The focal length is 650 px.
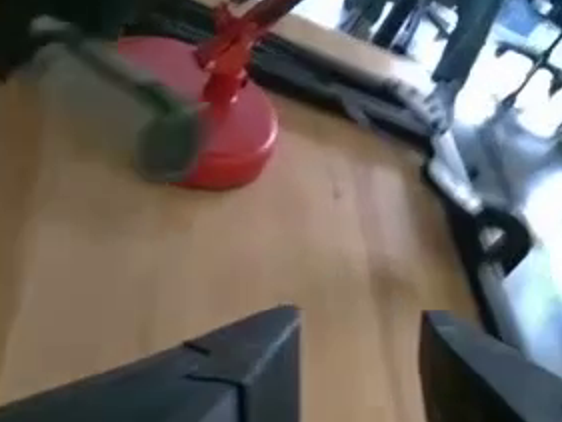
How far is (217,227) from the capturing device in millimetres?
439

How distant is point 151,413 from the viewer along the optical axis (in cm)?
6.0

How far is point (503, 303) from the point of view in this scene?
0.499m

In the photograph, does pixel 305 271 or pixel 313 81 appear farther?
pixel 313 81

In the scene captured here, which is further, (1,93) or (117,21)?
(1,93)

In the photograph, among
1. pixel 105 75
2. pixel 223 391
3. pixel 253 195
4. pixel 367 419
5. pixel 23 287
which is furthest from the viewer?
pixel 253 195

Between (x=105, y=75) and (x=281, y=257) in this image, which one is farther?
(x=281, y=257)

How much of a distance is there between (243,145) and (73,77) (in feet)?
0.736

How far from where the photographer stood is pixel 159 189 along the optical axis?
17.31 inches

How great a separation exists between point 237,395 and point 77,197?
1.161 ft

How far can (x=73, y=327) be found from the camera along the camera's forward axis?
1.107ft

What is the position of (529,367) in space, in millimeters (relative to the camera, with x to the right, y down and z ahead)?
(31, 20, 80)

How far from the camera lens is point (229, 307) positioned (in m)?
0.394

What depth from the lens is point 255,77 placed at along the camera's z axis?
587 millimetres

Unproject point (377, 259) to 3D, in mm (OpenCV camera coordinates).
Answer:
(74, 37, 493)

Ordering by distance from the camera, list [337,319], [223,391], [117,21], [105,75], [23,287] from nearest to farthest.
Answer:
[223,391], [105,75], [117,21], [23,287], [337,319]

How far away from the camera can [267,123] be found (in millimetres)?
506

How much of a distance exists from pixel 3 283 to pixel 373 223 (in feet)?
0.940

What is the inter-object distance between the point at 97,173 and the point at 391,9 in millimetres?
2519

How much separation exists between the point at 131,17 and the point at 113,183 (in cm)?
15.8

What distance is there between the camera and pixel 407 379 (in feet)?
1.372

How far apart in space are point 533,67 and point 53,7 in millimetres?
3528

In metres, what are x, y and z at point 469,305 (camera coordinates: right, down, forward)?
(0.148, 0.074, 0.504)
